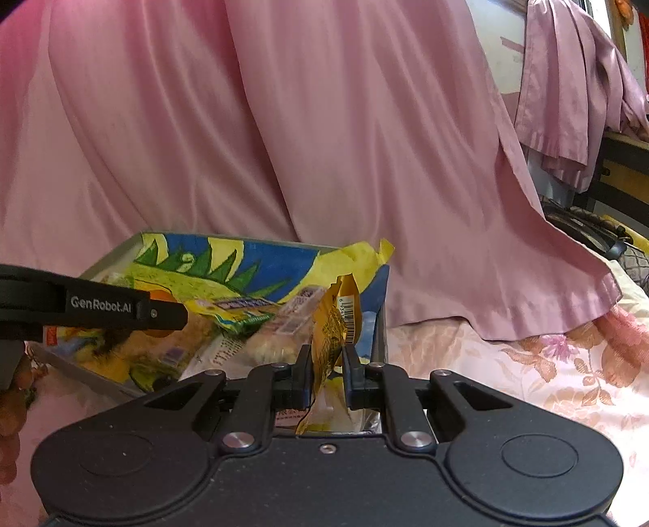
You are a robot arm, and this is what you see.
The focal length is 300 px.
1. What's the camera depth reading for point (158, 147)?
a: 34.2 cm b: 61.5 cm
a
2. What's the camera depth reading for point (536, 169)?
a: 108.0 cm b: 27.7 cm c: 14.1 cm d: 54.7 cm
d
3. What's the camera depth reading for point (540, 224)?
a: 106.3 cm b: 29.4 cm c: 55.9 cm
b
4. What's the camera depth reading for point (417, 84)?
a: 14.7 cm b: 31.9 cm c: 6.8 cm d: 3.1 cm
b
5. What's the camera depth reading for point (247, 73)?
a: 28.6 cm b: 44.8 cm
a
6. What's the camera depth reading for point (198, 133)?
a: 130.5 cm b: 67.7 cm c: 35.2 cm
c
